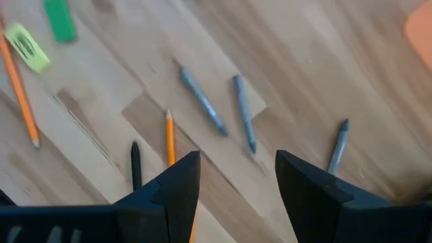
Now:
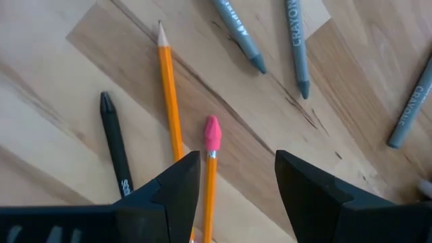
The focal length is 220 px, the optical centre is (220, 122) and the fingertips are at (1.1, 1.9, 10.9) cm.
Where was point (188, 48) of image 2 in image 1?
[183, 120]
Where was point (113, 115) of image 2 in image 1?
[137, 153]
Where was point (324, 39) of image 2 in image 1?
[264, 118]
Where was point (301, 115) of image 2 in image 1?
[253, 165]
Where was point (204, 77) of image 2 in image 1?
[192, 137]
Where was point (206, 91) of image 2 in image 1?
[192, 145]
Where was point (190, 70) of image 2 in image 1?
[184, 133]
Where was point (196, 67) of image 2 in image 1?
[187, 131]
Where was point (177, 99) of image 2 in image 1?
[174, 147]
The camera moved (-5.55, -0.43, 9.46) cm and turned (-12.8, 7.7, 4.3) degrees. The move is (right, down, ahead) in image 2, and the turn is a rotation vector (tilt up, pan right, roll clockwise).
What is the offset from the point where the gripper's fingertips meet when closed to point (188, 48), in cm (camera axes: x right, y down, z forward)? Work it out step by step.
In image 1: (183, 120)
Lens distortion: small
With the camera's turn undone = (183, 120) rotated by (12.8, -7.7, -4.3) degrees = (148, 73)
Disparity in x = 148 − 188 = -40 px
Pixels from centre = 148 − 220 = -72 px
Depth = (focal length × move right − pixels from centre × move ahead) ÷ disparity = (220 × (-5.55) − (-72) × 9.46) ÷ (-40) = (-1221 − (-681.12)) ÷ (-40) = -539.88 ÷ (-40) = 13.5 cm
Right of the camera = (x − centre x) × depth ÷ focal length = (188 − 220) × 13.5 ÷ 220 = -2.0 cm
Down from the camera = (y − centre y) × depth ÷ focal length = (48 − 122) × 13.5 ÷ 220 = -4.5 cm
Offset = (right, down, depth) − fingertips = (-2.0, -4.5, 13.5) − (1.1, 1.9, 10.9) = (-3.1, -6.4, 2.6) cm
Would closing now pinch that exact spot? no
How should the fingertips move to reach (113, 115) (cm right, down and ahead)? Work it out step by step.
In image 1: (137, 153)
Lens distortion: small, but the point shifts too little to triangulate reliably
Depth by eye ≈ 14.3 cm
Right of the camera = (x − centre x) × depth ÷ focal length = (113 − 220) × 14.3 ÷ 220 = -7.0 cm
Down from the camera = (y − centre y) × depth ÷ focal length = (115 − 122) × 14.3 ÷ 220 = -0.5 cm
Offset = (right, down, depth) − fingertips = (-7.0, -0.5, 14.3) − (1.1, 1.9, 10.9) = (-8.1, -2.4, 3.4) cm
Would closing now pinch that exact spot? no
